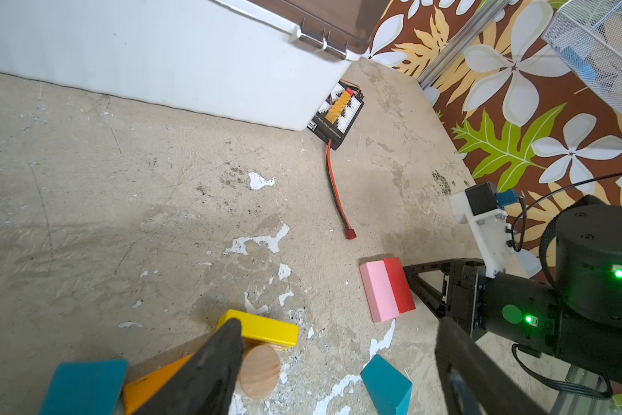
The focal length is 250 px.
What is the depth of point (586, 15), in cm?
46.7
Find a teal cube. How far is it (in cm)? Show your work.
Location: (389, 386)
Edges: (370, 395), (407, 378)
Span in pixels = sqrt((407 - 370)^2 + (395 - 378)^2) = 41 px
Physical span: about 3.8 cm
Depth = focal length * physical span / span in pixels = 250 * 3.8 / 41 = 23.2 cm
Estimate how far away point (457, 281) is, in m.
0.25
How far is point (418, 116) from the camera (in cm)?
61.9
